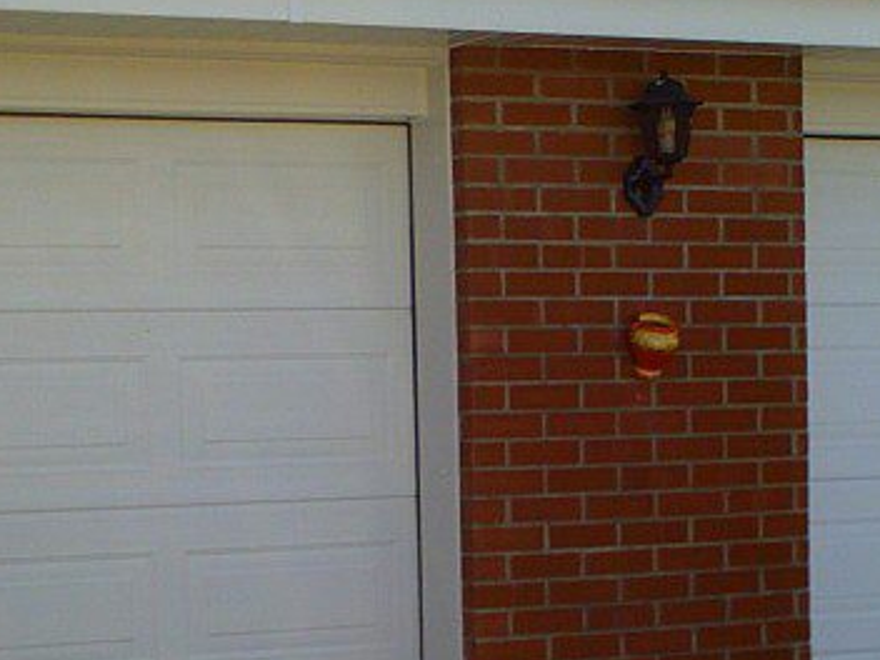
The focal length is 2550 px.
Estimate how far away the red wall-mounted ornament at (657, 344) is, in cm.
792.6
